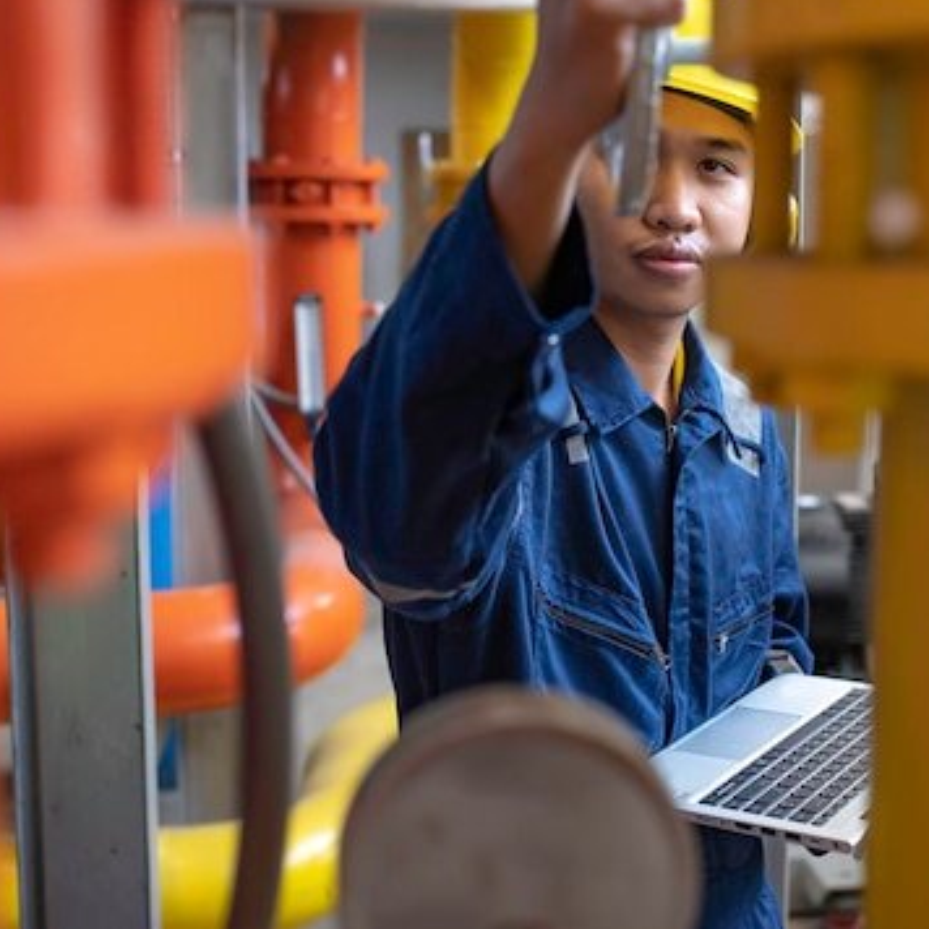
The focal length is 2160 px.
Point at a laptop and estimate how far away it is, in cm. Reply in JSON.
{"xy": [781, 763], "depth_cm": 240.7}
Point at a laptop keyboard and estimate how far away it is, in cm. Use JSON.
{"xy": [805, 768], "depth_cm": 239.0}
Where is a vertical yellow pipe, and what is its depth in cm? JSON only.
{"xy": [484, 30], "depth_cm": 378.6}
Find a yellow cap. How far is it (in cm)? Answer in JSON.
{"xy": [700, 32], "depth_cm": 271.3}
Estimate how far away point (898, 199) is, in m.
1.60
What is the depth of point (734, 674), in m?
2.70
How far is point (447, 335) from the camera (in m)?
2.09
